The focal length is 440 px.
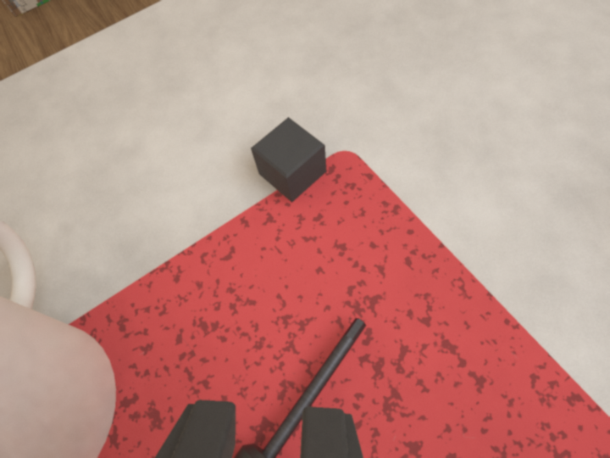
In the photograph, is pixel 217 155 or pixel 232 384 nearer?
pixel 232 384

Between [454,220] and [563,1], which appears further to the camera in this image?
[563,1]

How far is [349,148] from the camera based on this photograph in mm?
262

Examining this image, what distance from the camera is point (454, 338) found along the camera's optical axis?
0.209 m

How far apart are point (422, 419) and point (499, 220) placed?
111mm

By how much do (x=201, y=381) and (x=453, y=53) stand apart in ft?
0.827

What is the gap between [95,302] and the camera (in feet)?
0.765

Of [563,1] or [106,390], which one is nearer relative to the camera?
[106,390]

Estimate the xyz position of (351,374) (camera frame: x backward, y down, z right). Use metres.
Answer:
(-0.206, 0.068, 0.022)

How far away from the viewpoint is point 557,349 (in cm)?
20.4

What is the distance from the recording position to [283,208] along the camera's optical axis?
248 mm

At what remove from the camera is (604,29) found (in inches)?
11.29

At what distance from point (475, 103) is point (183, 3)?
8.95 inches

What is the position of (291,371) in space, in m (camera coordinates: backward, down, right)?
(-0.209, 0.068, -0.007)

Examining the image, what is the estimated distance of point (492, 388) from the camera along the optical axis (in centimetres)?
19.8

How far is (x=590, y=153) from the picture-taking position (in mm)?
248

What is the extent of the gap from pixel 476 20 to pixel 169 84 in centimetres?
21.4

